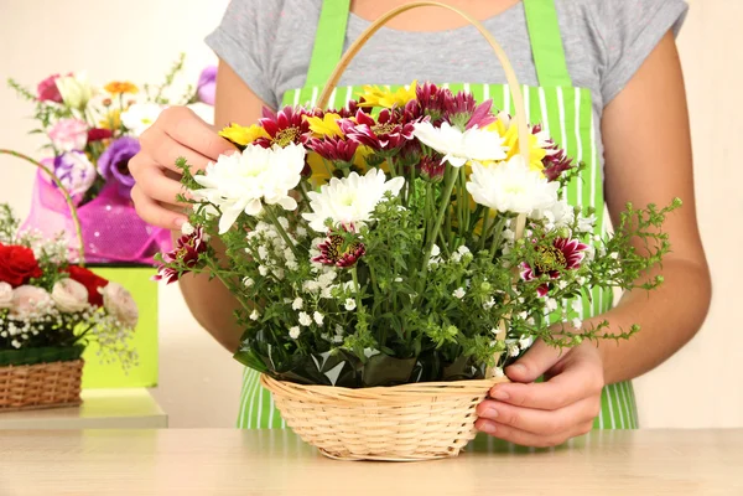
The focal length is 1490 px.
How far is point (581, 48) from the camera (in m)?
1.777
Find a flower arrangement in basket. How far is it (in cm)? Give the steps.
Position in the image: (400, 259)
Edge pixels: (159, 270), (668, 244)
Size in the image = sqrt((668 - 159)^2 + (270 - 244)^2) = 510 px
True size: about 41.3 cm
Depth = focal length * true size / size in the image = 1490 * 41.3 / 510 = 120.7 cm
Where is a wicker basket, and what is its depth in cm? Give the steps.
Position in the image: (382, 417)
Edge pixels: (282, 414), (476, 419)
Size in the image = sqrt((476 - 282)^2 + (419 - 414)^2) = 194 px
True size: about 15.8 cm
Depth = focal length * true size / size in the image = 1490 * 15.8 / 194 = 121.4 cm
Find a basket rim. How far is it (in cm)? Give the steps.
Position in the image: (384, 388)
Edge pixels: (265, 386), (508, 381)
Size in the image = sqrt((508 - 265)^2 + (386 - 381)^2) = 243 px
True size: about 19.6 cm
Depth = focal length * true size / size in the image = 1490 * 19.6 / 243 = 120.2 cm
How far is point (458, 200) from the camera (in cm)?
123.0
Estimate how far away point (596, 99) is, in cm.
177.2
